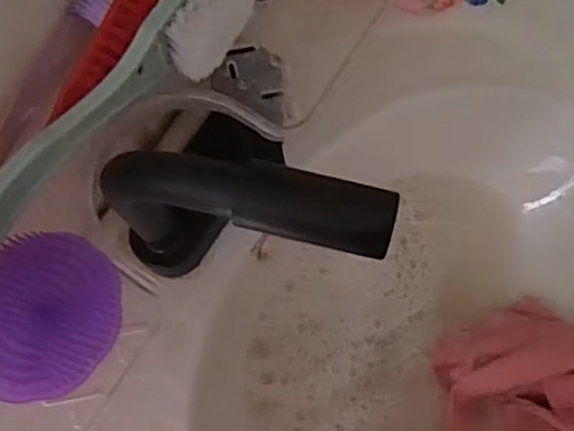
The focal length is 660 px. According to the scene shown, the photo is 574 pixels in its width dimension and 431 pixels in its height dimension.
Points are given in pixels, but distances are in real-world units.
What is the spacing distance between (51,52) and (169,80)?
54 mm

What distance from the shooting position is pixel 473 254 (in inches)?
21.60

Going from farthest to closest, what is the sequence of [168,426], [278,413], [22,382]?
[278,413] > [168,426] > [22,382]

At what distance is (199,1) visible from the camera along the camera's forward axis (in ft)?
0.957

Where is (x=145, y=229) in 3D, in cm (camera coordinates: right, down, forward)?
(-8.3, 0.8, 38.8)

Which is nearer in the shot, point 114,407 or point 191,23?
point 191,23

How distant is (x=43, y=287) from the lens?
0.286 metres

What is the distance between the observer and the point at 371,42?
20.24 inches

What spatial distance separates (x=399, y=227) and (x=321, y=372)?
0.439ft

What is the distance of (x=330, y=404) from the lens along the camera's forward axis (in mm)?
519

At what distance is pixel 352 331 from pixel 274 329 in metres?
0.063

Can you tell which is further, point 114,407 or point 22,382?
point 114,407

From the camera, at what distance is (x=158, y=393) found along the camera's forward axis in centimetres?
43.0

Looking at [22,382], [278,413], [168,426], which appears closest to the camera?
[22,382]

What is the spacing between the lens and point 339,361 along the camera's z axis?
0.527m

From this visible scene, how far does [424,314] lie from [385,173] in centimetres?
11.9

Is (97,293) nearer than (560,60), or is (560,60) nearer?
(97,293)

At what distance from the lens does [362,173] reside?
0.532m

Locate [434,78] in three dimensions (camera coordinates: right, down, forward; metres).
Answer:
(0.116, -0.107, 0.526)

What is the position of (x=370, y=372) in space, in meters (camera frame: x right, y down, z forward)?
(0.067, 0.126, 0.527)

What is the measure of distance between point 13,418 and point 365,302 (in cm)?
30.5

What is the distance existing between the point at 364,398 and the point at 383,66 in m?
0.261

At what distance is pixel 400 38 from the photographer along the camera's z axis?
1.692ft
